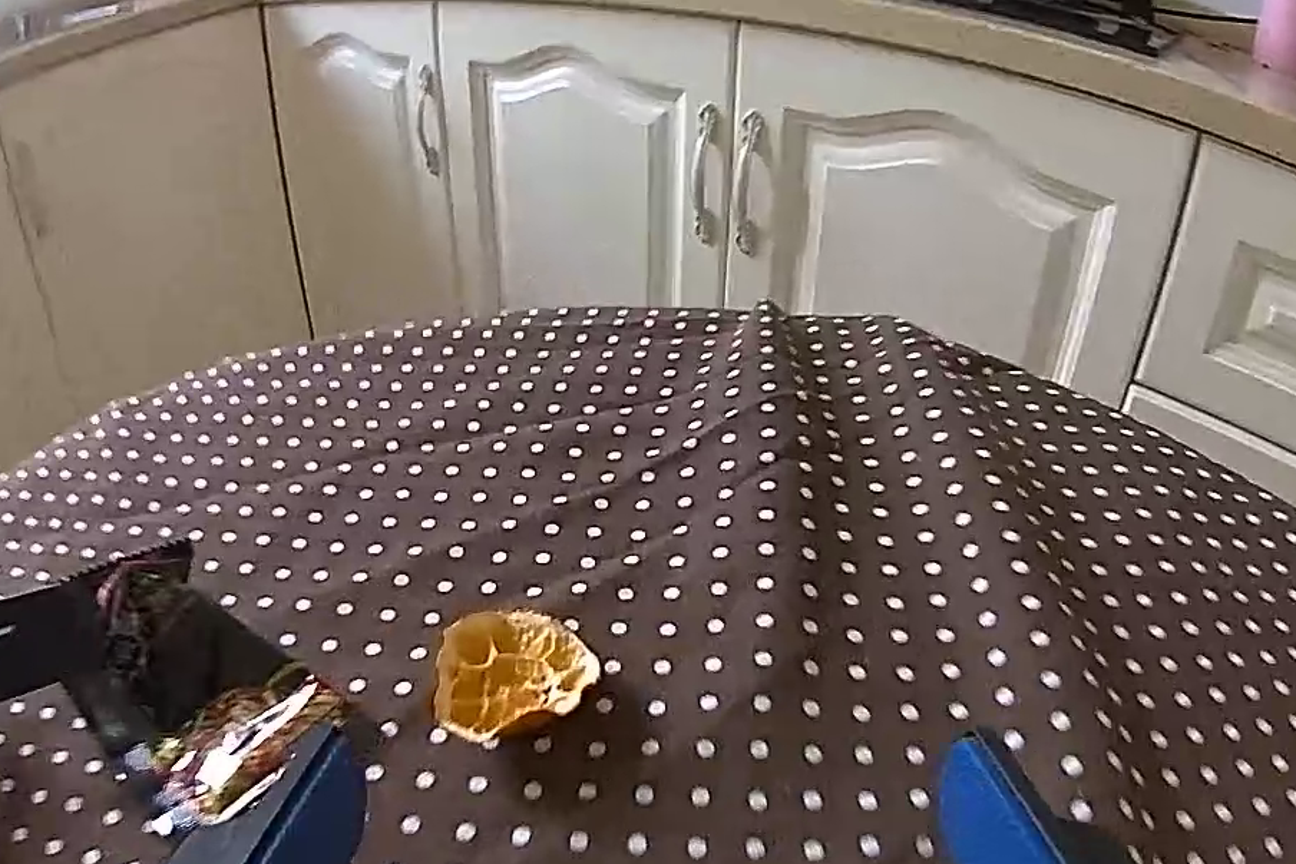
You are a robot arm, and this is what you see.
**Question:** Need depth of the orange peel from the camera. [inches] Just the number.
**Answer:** 7.6

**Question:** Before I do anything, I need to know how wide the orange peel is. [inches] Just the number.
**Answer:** 1.4

